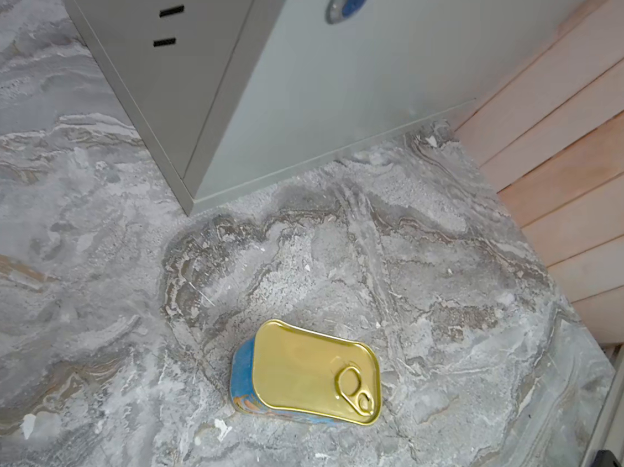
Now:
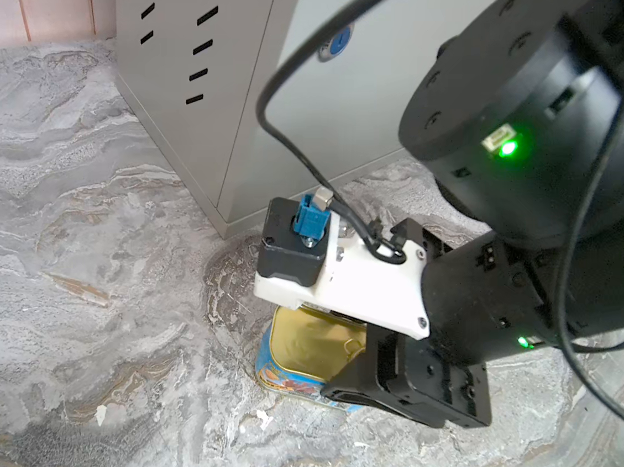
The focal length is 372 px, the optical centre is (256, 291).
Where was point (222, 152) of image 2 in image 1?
[195, 115]
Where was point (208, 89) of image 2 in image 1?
[182, 34]
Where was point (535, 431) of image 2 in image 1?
[485, 438]
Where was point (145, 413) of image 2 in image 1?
[84, 423]
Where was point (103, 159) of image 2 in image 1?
[43, 99]
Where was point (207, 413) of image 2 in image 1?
[158, 422]
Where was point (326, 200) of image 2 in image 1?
moved
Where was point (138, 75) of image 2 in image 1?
out of view
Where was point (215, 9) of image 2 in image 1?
out of view
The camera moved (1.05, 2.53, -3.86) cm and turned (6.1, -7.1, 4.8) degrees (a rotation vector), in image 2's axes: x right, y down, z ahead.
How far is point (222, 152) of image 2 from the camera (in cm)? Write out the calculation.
In image 1: (195, 115)
Lens distortion: small, but non-square pixels can throw off triangulation
Estimated depth ≈ 30.0 cm
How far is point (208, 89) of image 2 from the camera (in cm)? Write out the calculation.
In image 1: (182, 34)
Lens distortion: small, but non-square pixels can throw off triangulation
Estimated depth ≈ 28.3 cm
